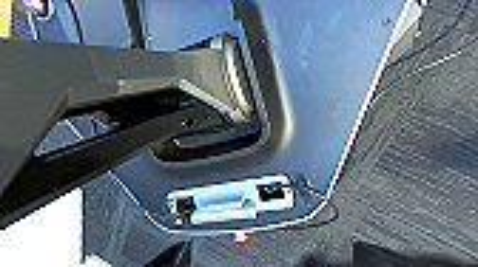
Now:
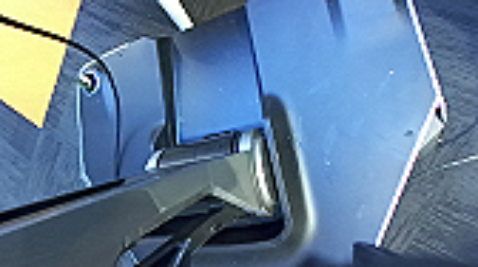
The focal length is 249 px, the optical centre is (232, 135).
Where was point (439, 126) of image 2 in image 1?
[418, 13]
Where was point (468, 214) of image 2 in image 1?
[441, 118]
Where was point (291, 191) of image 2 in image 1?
[268, 98]
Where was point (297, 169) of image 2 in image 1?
[274, 75]
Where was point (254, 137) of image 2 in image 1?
[226, 40]
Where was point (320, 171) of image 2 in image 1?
[296, 75]
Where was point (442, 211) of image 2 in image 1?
[416, 117]
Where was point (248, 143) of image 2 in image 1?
[219, 45]
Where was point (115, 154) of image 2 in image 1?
hidden
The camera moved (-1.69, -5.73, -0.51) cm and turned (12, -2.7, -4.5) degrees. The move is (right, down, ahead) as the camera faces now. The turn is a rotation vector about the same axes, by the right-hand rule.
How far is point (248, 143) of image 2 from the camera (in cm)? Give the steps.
In image 1: (219, 45)
Lens distortion: small
With the camera's turn undone = (219, 45) rotated by (-12, 2.7, 4.5) degrees = (236, 100)
Parallax in y = 100 - 143 = -43 px
Pixels from centre = 100 - 135 = -35 px
Depth = (focal length × move down - pixels from centre × move ahead) / parallax = (249 × (-5.73) - (-35) × (-0.51)) / (-43) = (-1426.77 - 17.85) / (-43) = -1444.62 / (-43) = 33.6 cm
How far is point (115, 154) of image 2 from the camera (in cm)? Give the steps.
In image 1: hidden, so can't triangulate
Estimated depth ≈ 51.1 cm
